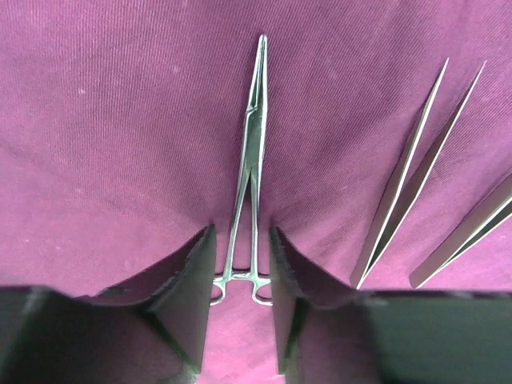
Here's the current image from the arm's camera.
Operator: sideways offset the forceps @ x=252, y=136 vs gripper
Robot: Just about 0.4 centimetres to the right.
